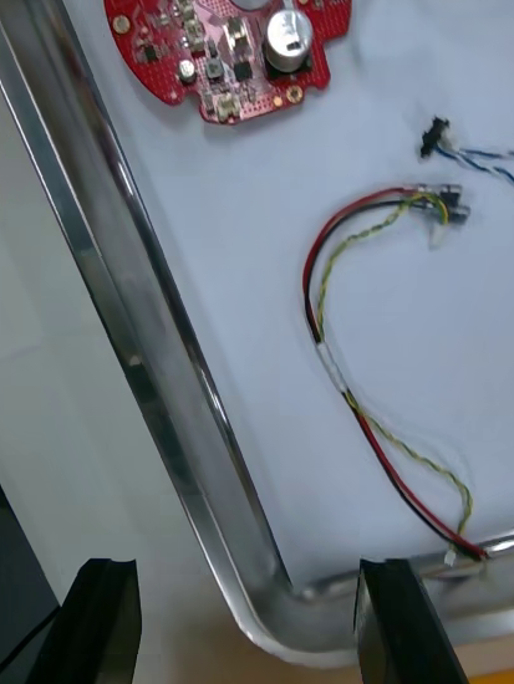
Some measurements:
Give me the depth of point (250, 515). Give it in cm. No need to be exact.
22 centimetres
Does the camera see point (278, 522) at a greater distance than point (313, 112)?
yes
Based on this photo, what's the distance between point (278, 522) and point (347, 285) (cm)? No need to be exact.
12 centimetres
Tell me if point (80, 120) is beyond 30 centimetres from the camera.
no
